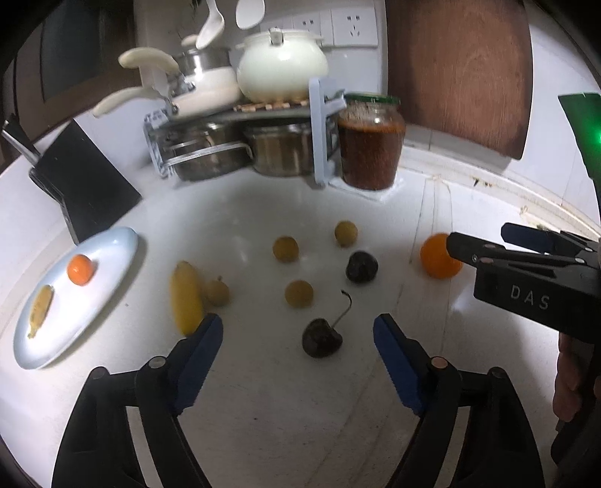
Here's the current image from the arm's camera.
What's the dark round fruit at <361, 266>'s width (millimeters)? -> Roughly 29 mm
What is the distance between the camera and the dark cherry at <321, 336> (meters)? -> Roughly 0.153 m
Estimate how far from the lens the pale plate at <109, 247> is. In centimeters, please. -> Roughly 27.7 cm
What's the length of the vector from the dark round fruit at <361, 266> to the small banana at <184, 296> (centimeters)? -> Roughly 15.8 cm
